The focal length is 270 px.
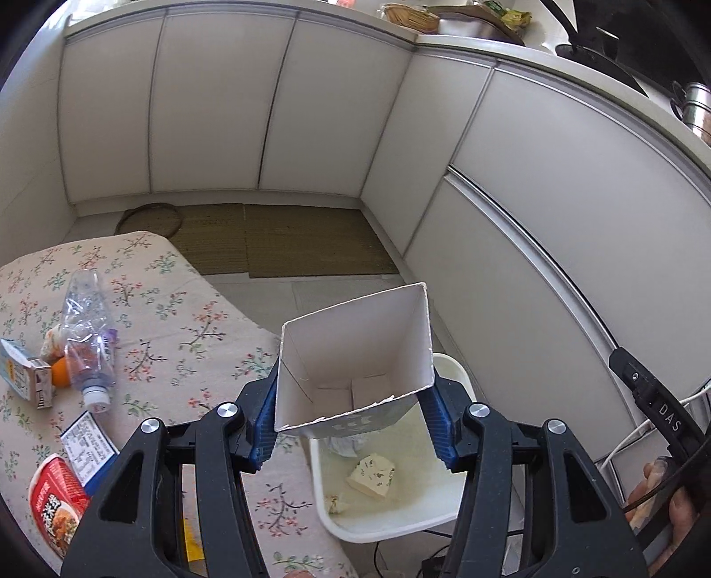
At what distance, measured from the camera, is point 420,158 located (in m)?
0.710

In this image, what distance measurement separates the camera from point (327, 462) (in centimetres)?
41.1

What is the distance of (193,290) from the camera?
0.321 m

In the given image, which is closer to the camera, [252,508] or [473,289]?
[252,508]

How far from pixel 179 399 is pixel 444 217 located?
0.661 m

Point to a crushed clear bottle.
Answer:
(85,338)

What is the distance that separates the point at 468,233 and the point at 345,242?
47.9cm

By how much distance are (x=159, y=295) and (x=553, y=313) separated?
627 mm

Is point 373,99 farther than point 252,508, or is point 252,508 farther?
point 373,99

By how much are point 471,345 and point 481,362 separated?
5.0 cm

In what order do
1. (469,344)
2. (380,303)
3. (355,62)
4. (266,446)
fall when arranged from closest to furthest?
1. (266,446)
2. (380,303)
3. (469,344)
4. (355,62)

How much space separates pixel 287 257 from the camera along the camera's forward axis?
2.680ft

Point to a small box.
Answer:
[22,371]

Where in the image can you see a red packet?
[56, 507]

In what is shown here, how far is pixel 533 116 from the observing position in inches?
14.75

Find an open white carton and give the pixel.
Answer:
(356,360)

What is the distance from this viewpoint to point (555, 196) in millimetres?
376

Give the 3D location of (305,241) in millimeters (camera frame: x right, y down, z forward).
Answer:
(-166, -164, 897)

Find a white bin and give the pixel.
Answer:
[453, 374]

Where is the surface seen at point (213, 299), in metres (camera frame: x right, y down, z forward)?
(-0.186, 0.011, 0.325)

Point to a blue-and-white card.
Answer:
[87,443]

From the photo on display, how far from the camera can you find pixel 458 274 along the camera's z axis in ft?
2.048

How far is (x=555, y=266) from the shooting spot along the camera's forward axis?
0.389 m
